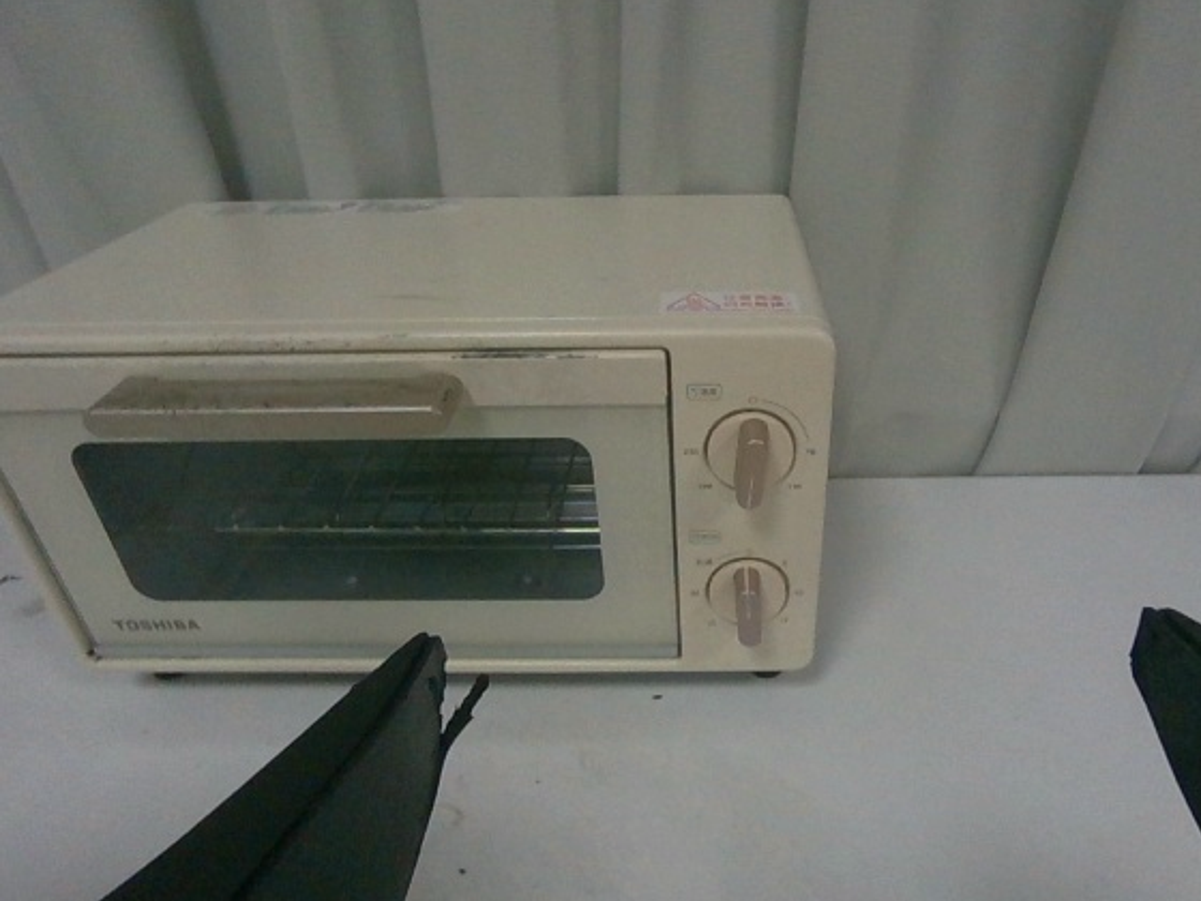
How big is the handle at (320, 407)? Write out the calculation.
Physical size ≈ 13.4 cm
Opposite edges: (88, 409), (455, 407)
Size in the image = sqrt((455 - 88)^2 + (409 - 407)^2) = 367 px
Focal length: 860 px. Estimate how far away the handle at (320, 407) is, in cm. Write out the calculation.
Distance from the camera = focal length * physical size / size in the image = 860 * 13.4 / 367 = 31.4 cm
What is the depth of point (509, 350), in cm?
32.8
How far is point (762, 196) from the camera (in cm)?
48.7
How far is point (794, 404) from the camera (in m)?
0.34
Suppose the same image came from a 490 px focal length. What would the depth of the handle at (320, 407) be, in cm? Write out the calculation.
Distance from the camera = focal length * physical size / size in the image = 490 * 13.4 / 367 = 17.9 cm
